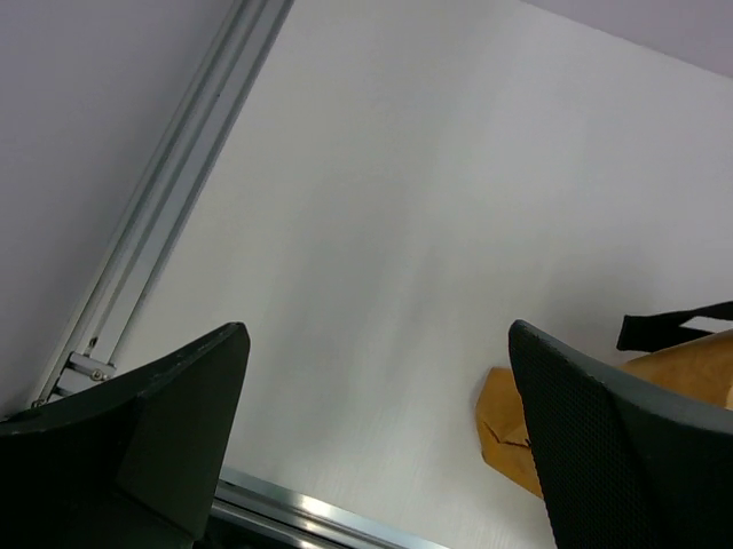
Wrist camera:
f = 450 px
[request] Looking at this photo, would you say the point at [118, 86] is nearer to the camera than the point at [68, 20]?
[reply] no
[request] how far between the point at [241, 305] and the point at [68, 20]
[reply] 0.312 metres
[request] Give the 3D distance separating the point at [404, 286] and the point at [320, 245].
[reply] 0.112 metres
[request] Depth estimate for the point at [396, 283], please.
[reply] 0.532 metres
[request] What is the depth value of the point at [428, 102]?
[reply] 0.589 metres
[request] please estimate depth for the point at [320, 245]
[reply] 0.535 metres
